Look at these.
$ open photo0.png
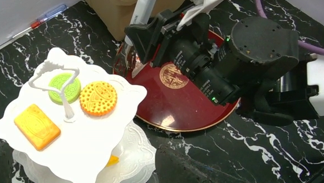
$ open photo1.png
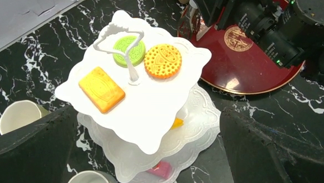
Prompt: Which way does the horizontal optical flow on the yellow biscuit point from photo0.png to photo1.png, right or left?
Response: right

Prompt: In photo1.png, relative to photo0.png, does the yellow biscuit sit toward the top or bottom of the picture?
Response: top

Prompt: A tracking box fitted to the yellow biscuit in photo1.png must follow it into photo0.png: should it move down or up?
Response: down

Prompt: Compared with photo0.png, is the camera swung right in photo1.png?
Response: no

